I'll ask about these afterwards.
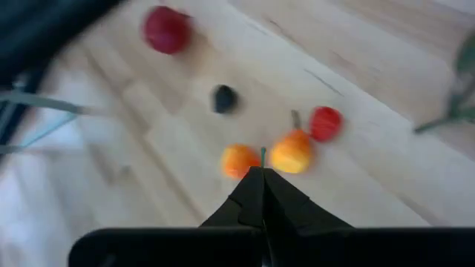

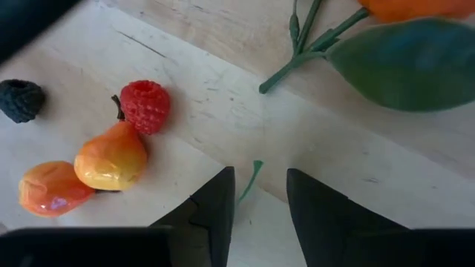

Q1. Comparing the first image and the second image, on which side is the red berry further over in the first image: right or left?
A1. Right

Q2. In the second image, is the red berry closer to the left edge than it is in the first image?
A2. Yes

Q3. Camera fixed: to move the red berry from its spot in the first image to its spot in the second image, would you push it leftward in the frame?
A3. Yes

